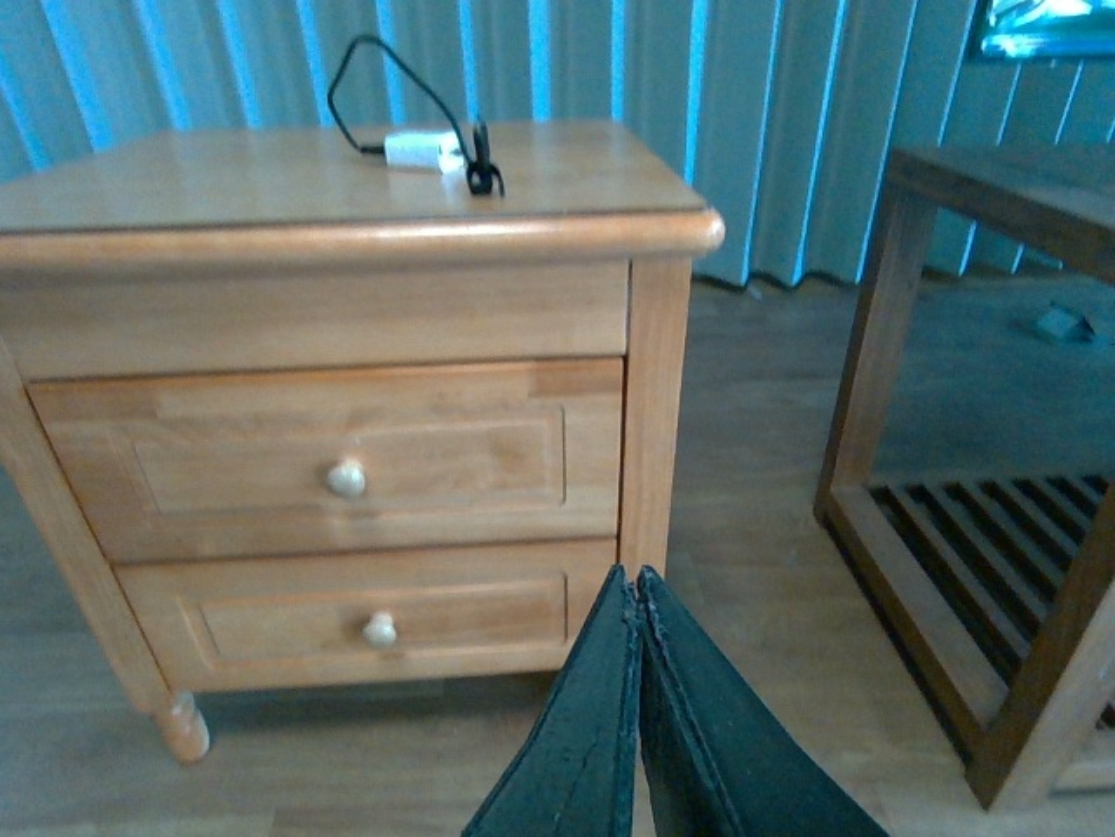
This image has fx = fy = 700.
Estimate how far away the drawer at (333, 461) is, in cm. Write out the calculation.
Actual span: about 36.8 cm
Endpoints: (66, 473), (618, 450)
Span in pixels = sqrt((618 - 66)^2 + (473 - 450)^2) = 552 px
Depth = focal length * actual span / span in pixels = 700 * 36.8 / 552 = 46.7 cm
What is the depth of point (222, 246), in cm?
37.6
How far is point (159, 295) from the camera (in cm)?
39.8
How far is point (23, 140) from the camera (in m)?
1.32
